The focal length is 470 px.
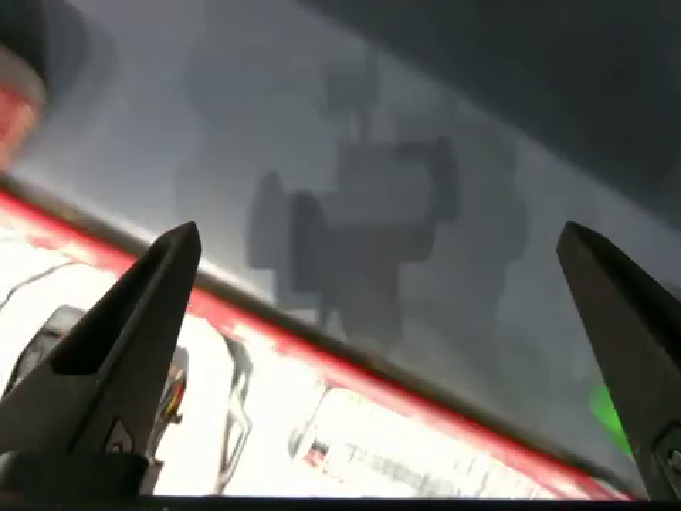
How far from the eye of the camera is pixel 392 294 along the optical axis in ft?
0.769

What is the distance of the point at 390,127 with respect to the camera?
224 mm

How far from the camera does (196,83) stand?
221 millimetres

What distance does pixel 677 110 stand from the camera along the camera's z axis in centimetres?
23.8

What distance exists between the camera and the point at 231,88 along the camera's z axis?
22.1cm

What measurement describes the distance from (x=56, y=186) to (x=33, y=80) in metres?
0.050

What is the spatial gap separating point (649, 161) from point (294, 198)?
0.603ft

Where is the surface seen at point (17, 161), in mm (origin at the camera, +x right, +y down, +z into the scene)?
(-161, -47, 231)

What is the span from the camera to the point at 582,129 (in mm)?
233

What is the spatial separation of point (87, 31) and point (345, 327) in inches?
7.53

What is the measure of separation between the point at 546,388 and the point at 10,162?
291mm

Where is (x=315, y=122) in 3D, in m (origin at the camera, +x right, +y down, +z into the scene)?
(-0.012, -0.064, 0.224)

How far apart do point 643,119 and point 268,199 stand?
0.196m

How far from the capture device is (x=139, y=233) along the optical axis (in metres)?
0.243

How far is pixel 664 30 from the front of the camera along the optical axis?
232 millimetres

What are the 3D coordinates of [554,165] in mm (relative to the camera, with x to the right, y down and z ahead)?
(108, -45, 233)

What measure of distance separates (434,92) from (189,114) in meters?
0.119

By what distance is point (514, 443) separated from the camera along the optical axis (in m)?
0.235
